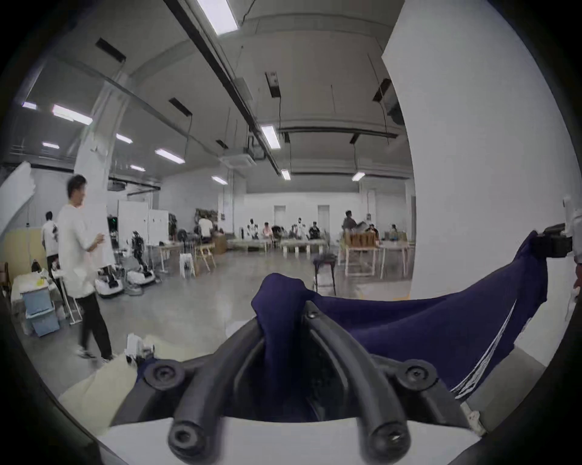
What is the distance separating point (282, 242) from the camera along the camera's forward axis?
706.4 cm

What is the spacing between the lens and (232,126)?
17.891 feet

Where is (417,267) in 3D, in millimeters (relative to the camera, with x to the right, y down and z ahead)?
(970, 263, 1077)

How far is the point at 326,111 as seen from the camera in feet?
15.736

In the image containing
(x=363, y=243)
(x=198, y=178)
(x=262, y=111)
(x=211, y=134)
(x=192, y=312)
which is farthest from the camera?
(x=198, y=178)

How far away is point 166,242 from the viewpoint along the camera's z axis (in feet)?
14.169

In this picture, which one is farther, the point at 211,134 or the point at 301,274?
the point at 211,134

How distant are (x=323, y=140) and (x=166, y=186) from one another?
7.943m

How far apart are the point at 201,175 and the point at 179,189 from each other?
1.341m

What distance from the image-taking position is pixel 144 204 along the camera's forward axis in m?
3.790

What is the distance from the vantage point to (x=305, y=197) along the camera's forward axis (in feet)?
24.351

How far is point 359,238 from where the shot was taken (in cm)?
398.1

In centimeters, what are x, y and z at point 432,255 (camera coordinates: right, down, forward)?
(94.9, 14.7, 90.2)

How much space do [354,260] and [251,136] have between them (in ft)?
17.027

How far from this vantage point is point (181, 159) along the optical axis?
4.620 m

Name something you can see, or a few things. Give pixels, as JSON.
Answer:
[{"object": "navy cloth", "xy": [284, 301]}]

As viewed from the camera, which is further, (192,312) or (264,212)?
(264,212)

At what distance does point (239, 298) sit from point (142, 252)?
8.405 ft
